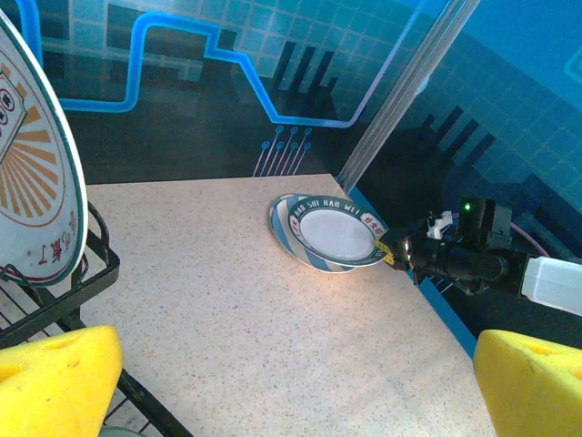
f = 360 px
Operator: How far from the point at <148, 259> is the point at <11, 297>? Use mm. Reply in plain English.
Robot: Between the point at <11, 297> and the point at <148, 259>, the distance is 171 mm.
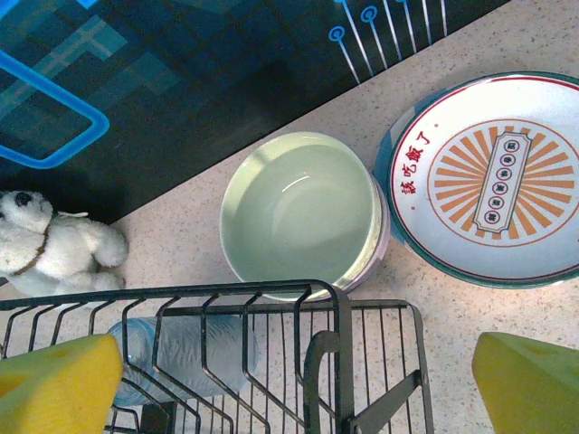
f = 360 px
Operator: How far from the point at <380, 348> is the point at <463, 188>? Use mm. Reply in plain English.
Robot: Between the point at <463, 188> and the point at <380, 348>, the distance is 175 mm.
